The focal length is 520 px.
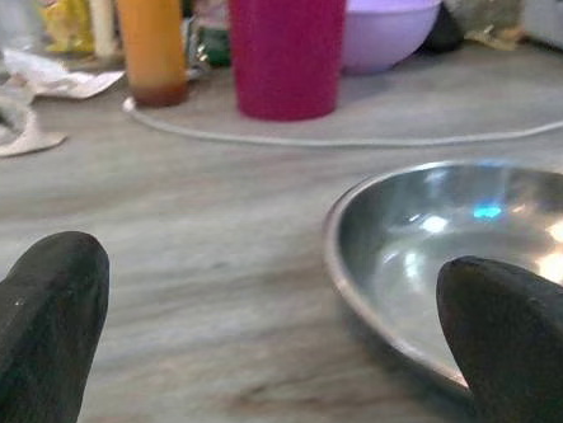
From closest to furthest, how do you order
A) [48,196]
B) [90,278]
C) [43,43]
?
[90,278] → [48,196] → [43,43]

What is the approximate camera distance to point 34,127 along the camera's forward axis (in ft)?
1.198

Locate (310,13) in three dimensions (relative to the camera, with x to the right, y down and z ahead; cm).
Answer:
(2.0, -13.8, 36.6)

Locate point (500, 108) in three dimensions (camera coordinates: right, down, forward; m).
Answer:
(0.165, -0.077, 0.405)

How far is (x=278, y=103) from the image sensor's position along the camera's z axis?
1.305 ft

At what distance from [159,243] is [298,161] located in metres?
0.117

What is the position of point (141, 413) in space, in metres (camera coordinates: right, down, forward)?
(-0.045, 0.065, 0.160)

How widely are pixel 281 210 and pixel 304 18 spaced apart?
0.544 feet

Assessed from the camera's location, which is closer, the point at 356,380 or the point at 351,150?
the point at 356,380

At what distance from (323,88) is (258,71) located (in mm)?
51

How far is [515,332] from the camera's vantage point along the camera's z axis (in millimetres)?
80

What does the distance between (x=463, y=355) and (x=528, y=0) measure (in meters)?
0.607

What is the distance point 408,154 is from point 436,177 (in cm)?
10.3

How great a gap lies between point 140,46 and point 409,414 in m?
0.364

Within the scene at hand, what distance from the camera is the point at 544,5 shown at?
1.847 feet

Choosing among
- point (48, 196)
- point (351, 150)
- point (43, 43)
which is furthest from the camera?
point (43, 43)

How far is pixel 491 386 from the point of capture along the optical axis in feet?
0.282

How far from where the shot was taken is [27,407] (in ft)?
0.201

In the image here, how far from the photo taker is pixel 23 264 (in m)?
0.080

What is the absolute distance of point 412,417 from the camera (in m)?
0.158

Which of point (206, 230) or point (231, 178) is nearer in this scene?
point (206, 230)

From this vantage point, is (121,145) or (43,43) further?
(43,43)

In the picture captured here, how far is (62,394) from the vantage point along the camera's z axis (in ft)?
0.238
